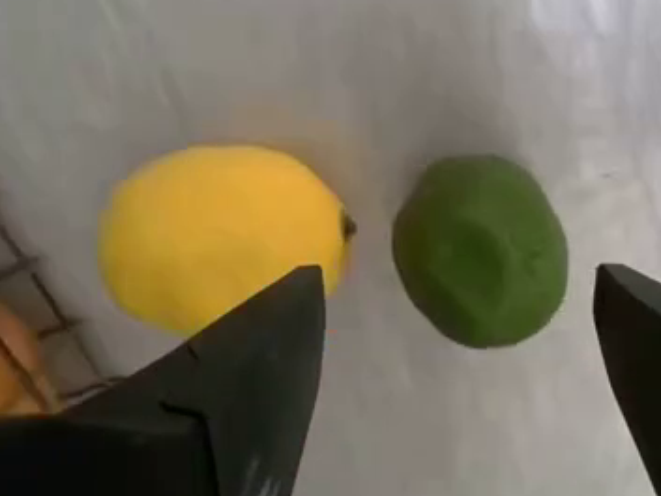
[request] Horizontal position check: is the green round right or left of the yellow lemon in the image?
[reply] right
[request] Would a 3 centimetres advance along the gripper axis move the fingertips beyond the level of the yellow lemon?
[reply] no
